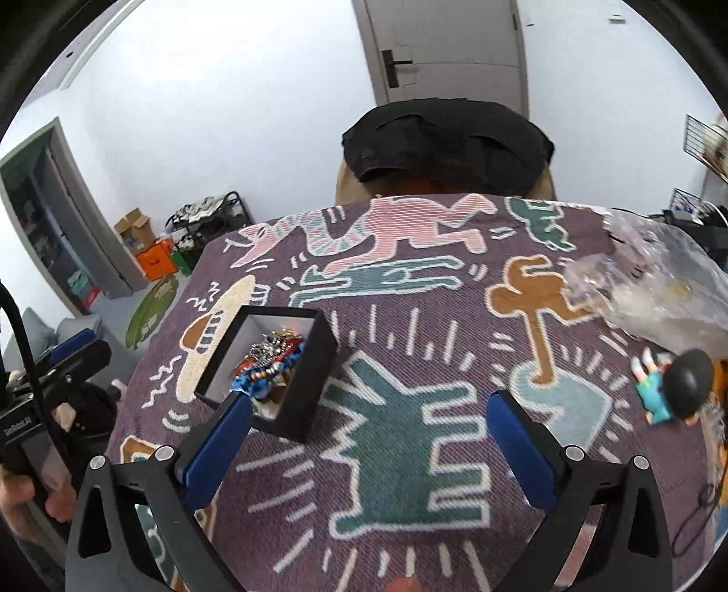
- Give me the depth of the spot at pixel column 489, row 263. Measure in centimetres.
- 34 centimetres
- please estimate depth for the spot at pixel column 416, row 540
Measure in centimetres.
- 16 centimetres
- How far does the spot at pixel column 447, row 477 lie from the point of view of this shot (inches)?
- 8 inches
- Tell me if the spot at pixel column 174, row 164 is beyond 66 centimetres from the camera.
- yes
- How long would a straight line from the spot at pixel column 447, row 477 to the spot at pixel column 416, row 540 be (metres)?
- 0.06 metres
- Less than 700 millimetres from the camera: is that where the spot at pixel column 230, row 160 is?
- no
